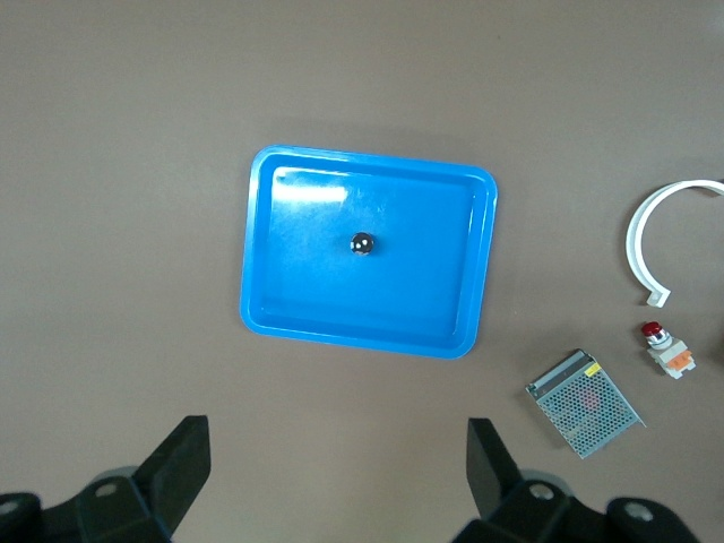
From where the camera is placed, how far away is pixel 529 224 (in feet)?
2.014

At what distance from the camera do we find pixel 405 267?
2.063 ft

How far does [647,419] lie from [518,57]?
550 millimetres

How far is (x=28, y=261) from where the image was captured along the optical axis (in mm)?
656

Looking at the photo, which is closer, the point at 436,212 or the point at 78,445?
the point at 436,212

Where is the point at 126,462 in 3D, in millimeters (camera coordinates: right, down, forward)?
(-380, 294, 689)

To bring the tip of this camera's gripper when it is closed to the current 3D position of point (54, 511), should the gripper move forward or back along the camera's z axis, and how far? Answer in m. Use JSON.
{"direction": "back", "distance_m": 0.060}

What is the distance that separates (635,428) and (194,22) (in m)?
0.860

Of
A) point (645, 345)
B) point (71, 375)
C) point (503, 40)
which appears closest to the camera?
point (503, 40)

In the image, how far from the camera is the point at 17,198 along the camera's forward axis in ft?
2.118

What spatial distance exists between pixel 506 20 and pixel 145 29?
497 mm

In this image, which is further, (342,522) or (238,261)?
(342,522)

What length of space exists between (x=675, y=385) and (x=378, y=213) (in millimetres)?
499

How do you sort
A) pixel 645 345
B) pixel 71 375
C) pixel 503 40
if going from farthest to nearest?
pixel 71 375 → pixel 645 345 → pixel 503 40

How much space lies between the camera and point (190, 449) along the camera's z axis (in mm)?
136

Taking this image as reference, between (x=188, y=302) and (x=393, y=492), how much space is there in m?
0.426

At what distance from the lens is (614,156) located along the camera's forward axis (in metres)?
0.597

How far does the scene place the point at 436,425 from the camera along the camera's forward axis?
0.657 m

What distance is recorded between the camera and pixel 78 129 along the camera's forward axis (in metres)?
0.628

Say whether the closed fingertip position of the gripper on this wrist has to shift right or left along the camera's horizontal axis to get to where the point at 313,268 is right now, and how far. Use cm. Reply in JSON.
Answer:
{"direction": "left", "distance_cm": 6.4}

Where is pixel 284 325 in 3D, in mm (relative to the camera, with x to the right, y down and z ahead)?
(-116, 70, 627)

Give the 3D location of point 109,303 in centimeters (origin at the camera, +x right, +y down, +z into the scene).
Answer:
(-38.8, 4.1, 65.8)

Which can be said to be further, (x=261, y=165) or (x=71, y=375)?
(x=71, y=375)

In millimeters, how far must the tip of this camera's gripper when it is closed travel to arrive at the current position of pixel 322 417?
525

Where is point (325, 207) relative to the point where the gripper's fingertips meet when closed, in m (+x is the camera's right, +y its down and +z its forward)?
(-0.047, -0.160, 0.460)

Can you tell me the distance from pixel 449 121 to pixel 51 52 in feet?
1.872

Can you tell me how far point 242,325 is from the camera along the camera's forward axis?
25.67 inches
